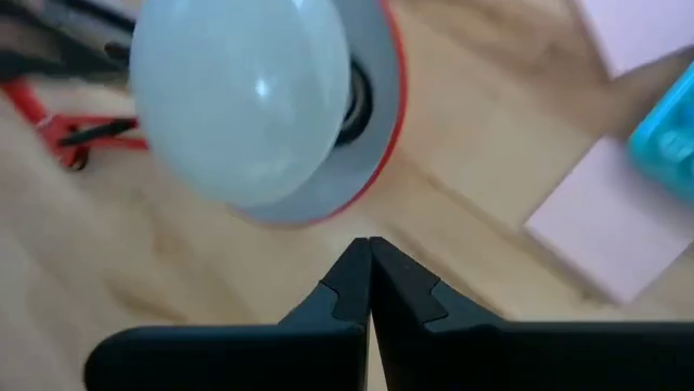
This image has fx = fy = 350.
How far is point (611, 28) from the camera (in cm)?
22.7
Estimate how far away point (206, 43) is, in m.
0.12
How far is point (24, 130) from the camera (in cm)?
39.6
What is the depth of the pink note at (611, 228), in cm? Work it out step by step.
Real span ≈ 7.1 cm
Edges: (575, 270), (652, 182)
Apparent span = sqrt((652 - 575)^2 + (270 - 182)^2) = 117 px
Distance = focal length * real span / apparent span = 350 * 7.1 / 117 = 21.2 cm
